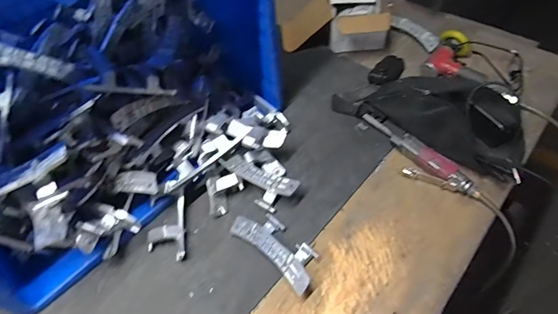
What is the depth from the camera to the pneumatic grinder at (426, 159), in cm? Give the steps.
Edges: (361, 116), (476, 190)
Actual size across the line of sight ~ 24.5 cm
Size in pixels = sqrt((476 - 361)**2 + (190 - 116)**2) = 137 px
Focal length ~ 370 px
Depth = focal length * actual size / size in pixels = 370 * 24.5 / 137 = 66.2 cm
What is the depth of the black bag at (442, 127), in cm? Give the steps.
Edges: (333, 96), (519, 178)
Actual size across the line of sight ~ 39.6 cm
Size in pixels = sqrt((519 - 333)**2 + (178 - 96)**2) = 203 px
Depth = focal length * actual size / size in pixels = 370 * 39.6 / 203 = 72.2 cm
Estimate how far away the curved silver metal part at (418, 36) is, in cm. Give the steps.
Edges: (391, 17), (436, 47)
Actual size across the line of sight ~ 13.5 cm
Size in pixels = sqrt((436 - 391)**2 + (47 - 17)**2) = 54 px
Depth = focal length * actual size / size in pixels = 370 * 13.5 / 54 = 92.5 cm
